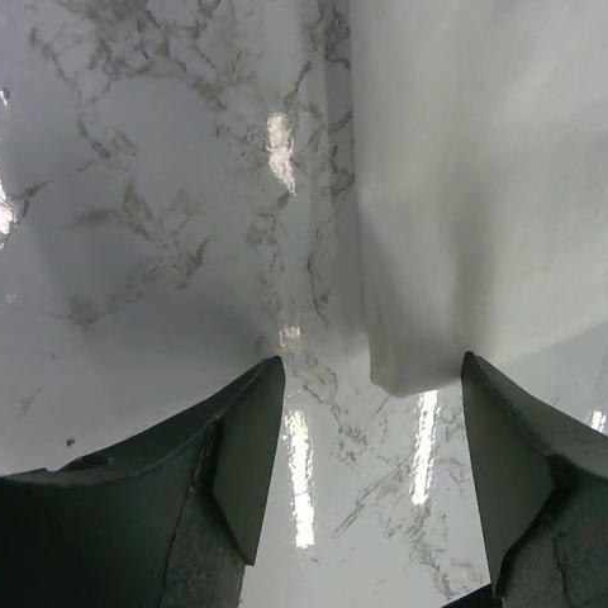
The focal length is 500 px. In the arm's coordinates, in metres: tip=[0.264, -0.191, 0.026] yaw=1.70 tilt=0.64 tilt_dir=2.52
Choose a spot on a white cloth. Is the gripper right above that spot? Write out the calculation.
White cloth: pixel (566, 157)
Spot straight below the gripper: (345, 342)
Offset right in the image ~ 0.082 m
Offset up in the image ~ 0.055 m
Image right, in the arm's axes = (cos(yaw), sin(yaw)) = (cos(1.70), sin(1.70)) = (-0.129, 0.992)
Image up, in the arm's axes = (-sin(yaw), cos(yaw)) = (-0.992, -0.129)
Move = offset right * image right + offset up * image up = 0.082 * (-0.129, 0.992) + 0.055 * (-0.992, -0.129) = (-0.065, 0.074) m
Goal = tip + move = (0.264, -0.191) + (-0.065, 0.074) = (0.199, -0.117) m
Length of the move = sqrt((-0.065)**2 + 0.074**2) = 0.098 m
Lined up (within 0.02 m)? 0.098 >= 0.02, so no
